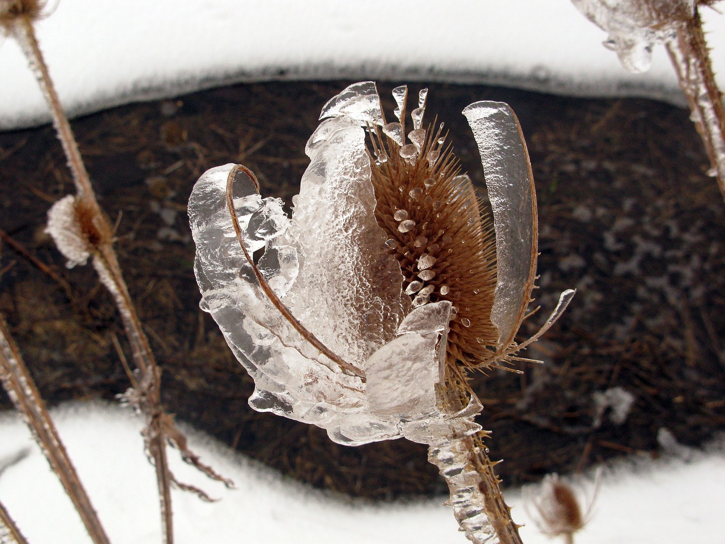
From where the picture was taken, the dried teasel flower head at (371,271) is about 12.1 centimeters away.
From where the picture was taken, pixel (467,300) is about 13.9 centimeters away.
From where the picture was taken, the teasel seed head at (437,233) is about 13.4 centimeters away.
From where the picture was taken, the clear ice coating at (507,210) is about 11.9 centimeters away.
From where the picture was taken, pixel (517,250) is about 11.7 centimeters away.
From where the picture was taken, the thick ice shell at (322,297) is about 12.2 centimeters away.
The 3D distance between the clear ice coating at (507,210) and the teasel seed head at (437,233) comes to 2.0 centimeters.
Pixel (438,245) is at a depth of 13.2 centimeters.
